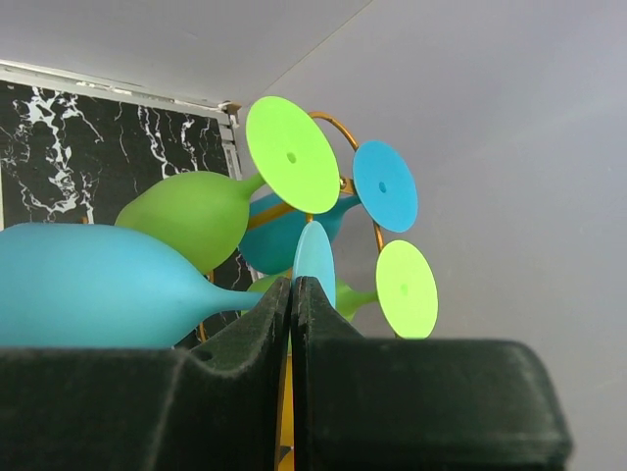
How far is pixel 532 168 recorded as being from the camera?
0.365 m

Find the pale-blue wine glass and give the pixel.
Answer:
[98, 285]

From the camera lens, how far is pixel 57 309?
0.149 metres

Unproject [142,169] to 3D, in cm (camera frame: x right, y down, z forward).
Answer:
(-23.4, -9.5, 52.2)

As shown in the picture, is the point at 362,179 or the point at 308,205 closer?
the point at 308,205

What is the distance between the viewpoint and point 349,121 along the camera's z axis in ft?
1.730

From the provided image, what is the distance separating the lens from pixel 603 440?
0.334 m

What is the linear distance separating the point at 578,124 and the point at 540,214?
0.278 feet

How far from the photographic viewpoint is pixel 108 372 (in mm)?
32

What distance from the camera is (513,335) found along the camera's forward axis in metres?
0.382

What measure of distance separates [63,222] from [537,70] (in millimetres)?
524

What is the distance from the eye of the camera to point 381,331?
493 millimetres

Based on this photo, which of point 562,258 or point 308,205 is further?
point 562,258

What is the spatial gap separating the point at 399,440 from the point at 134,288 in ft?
0.513

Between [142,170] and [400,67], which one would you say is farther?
[142,170]

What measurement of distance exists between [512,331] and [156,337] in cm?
34.6

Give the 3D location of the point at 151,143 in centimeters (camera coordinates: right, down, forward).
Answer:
(-23.0, -13.5, 54.2)

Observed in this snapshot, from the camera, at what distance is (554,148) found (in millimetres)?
352
